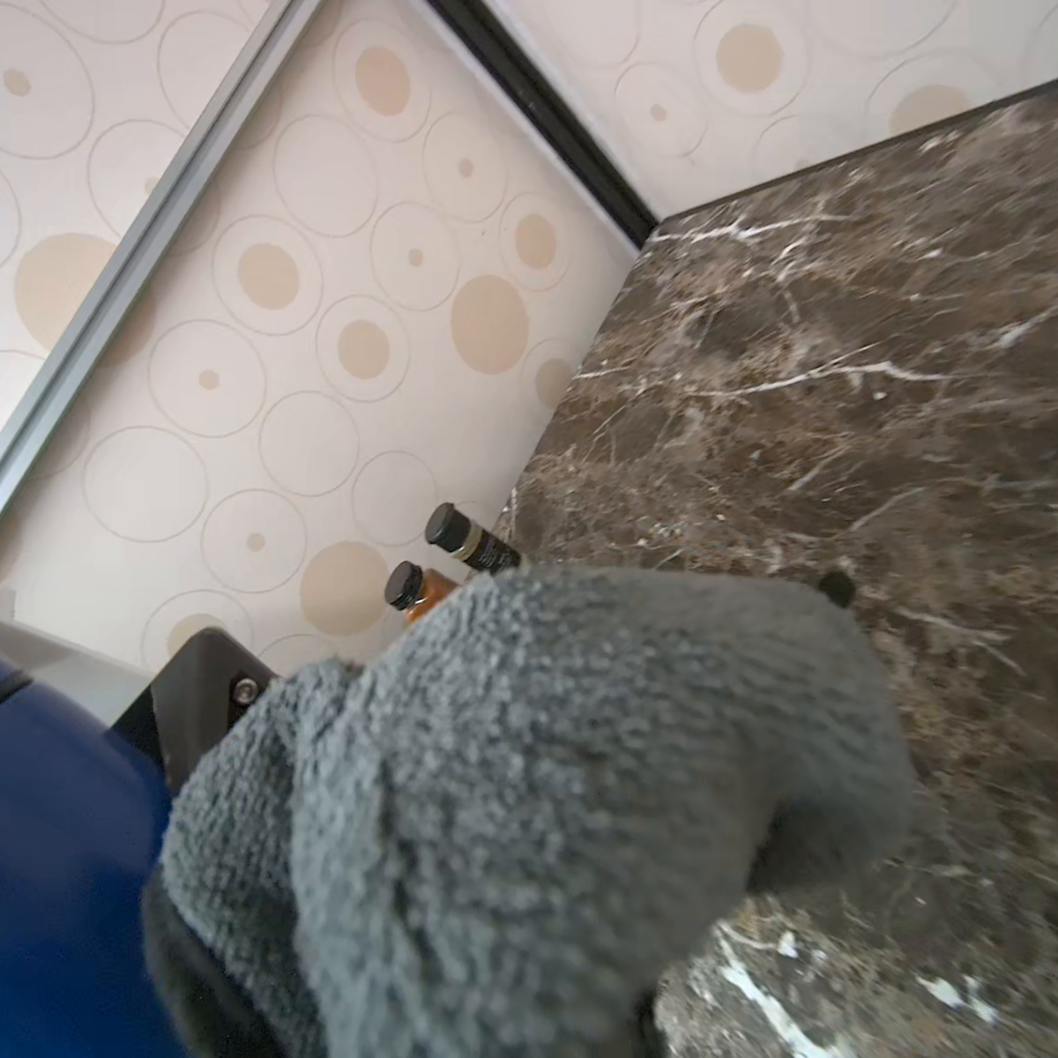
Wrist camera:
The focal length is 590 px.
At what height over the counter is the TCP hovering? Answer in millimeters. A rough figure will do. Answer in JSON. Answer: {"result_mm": 264}
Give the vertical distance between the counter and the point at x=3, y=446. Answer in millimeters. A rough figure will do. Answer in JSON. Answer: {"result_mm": 423}
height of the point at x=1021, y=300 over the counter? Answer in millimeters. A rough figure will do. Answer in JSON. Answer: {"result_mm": 0}
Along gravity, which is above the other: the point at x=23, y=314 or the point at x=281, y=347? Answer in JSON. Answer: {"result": "point at x=23, y=314"}
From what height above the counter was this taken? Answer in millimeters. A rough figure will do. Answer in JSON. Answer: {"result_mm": 334}
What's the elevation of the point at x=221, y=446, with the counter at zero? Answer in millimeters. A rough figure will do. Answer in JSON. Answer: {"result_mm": 279}
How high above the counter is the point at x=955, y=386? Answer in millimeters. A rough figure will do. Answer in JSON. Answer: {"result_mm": 0}
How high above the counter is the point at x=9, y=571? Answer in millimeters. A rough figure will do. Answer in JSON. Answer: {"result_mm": 376}
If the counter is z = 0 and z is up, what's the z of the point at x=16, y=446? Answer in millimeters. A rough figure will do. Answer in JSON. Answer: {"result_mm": 416}
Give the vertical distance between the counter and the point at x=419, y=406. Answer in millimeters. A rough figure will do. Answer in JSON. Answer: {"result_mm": 122}
